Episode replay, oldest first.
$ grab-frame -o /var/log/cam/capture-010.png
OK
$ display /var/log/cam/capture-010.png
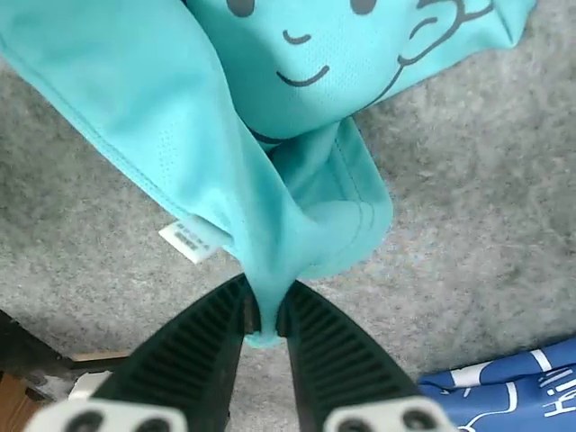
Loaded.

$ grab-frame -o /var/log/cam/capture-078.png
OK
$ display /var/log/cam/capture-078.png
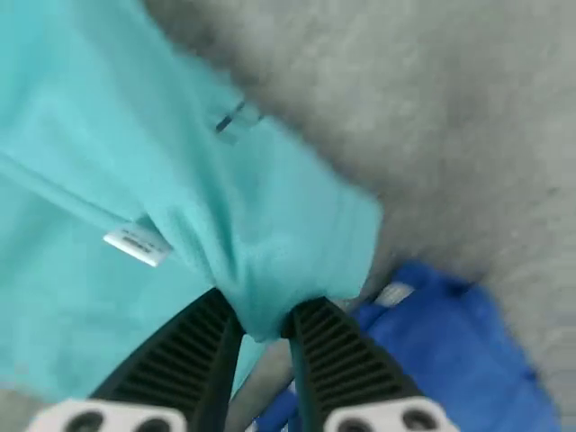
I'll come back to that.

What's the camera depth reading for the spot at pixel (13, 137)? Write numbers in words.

Sixteen centimetres

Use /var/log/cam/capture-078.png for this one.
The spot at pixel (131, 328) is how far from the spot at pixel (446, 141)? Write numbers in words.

Eighteen centimetres

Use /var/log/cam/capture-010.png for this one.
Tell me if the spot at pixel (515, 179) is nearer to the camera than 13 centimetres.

No

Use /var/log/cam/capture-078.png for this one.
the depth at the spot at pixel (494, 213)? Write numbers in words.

Twenty-three centimetres

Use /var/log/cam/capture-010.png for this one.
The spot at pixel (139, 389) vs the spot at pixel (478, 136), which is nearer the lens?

The spot at pixel (139, 389)

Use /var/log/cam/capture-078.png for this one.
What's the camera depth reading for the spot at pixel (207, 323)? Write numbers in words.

Ten centimetres

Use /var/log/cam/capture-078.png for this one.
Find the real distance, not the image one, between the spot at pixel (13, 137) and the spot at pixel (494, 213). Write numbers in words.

Twenty-four centimetres

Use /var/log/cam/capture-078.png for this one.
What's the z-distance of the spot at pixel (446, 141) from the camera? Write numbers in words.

Twenty-two centimetres

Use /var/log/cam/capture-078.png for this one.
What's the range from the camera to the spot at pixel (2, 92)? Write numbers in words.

Sixteen centimetres

